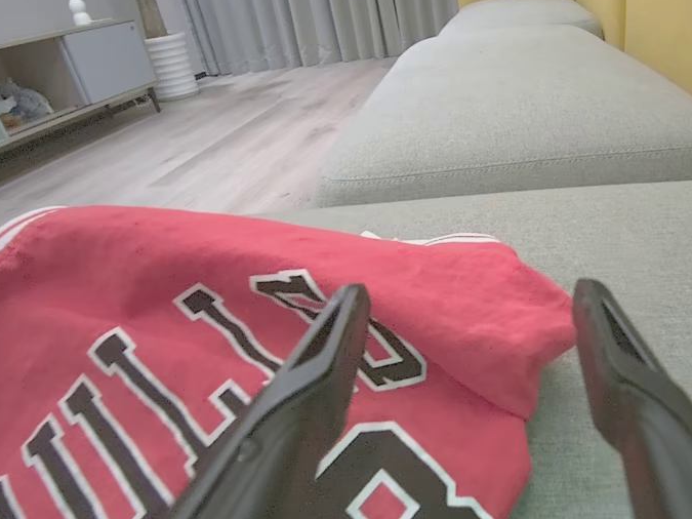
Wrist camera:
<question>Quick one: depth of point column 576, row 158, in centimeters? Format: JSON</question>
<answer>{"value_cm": 56.8}</answer>
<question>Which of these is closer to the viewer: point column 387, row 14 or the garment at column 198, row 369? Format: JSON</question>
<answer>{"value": "garment at column 198, row 369"}</answer>
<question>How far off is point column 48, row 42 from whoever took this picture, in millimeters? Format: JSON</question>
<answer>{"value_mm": 2572}</answer>
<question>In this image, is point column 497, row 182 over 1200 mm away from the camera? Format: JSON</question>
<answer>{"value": false}</answer>
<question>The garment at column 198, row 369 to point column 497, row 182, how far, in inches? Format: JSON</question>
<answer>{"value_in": 19.3}</answer>
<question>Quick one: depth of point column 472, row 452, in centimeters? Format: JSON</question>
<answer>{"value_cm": 16.8}</answer>
